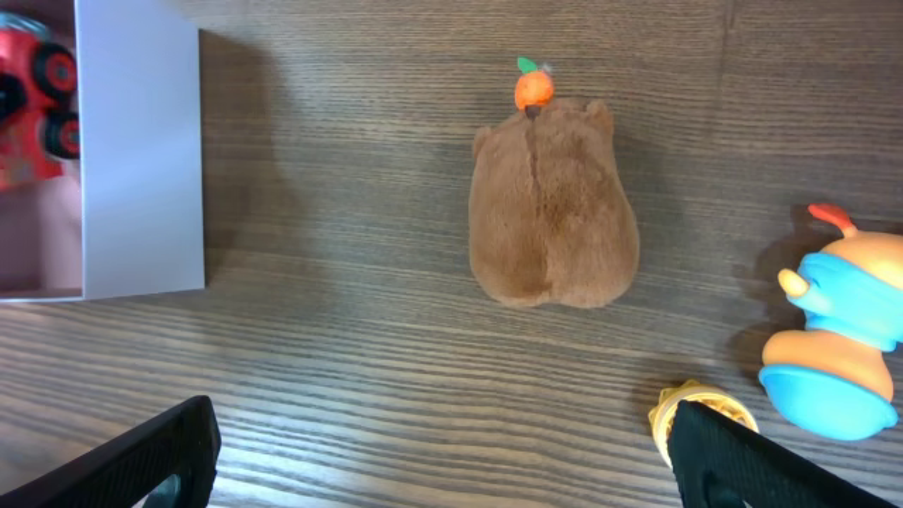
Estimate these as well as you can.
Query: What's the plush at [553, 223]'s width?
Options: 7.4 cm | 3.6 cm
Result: 7.4 cm
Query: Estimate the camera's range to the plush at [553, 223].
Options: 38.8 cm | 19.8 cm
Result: 19.8 cm
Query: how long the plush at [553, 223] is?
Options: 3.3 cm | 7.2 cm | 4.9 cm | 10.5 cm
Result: 10.5 cm
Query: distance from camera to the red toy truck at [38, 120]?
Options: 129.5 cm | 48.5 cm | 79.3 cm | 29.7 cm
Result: 29.7 cm
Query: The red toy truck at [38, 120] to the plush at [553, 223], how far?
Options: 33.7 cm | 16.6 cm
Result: 33.7 cm
